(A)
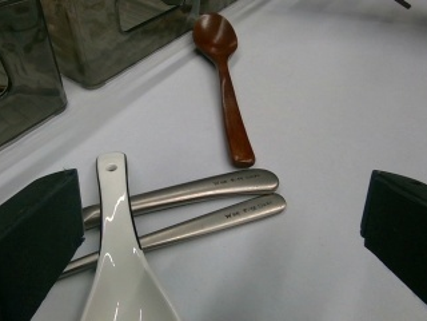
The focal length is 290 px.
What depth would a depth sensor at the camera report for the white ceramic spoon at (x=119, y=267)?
4.9 inches.
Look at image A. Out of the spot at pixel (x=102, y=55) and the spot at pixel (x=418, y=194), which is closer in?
The spot at pixel (x=418, y=194).
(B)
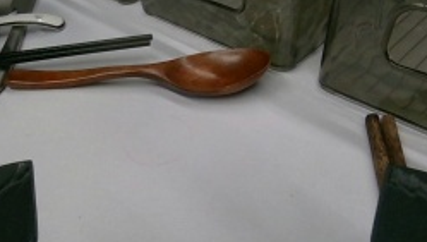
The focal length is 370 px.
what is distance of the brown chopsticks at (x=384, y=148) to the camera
7.6 inches.
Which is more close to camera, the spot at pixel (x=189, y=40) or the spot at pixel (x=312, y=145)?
The spot at pixel (x=312, y=145).
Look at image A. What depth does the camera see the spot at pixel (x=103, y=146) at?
7.2 inches.
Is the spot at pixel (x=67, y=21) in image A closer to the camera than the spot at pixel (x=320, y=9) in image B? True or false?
True.
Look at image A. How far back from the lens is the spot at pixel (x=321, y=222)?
6.6 inches.
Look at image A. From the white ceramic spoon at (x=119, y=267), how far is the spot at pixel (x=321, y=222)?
4.4 inches.
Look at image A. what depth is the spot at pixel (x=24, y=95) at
6.5 inches.
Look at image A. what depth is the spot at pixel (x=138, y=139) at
7.5 inches.
